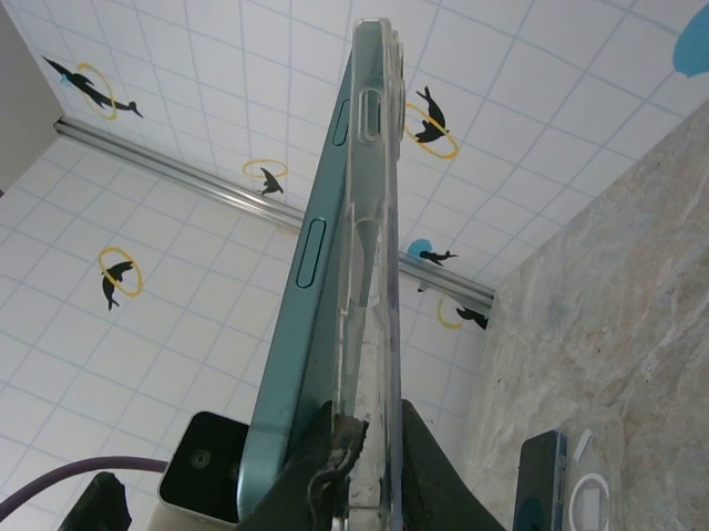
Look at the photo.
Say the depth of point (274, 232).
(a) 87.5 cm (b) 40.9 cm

a

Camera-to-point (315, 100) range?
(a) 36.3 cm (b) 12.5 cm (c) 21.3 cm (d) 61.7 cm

d

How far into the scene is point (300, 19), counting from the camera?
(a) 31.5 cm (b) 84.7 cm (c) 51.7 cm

c

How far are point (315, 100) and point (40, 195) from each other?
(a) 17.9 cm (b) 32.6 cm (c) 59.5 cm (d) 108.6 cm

c

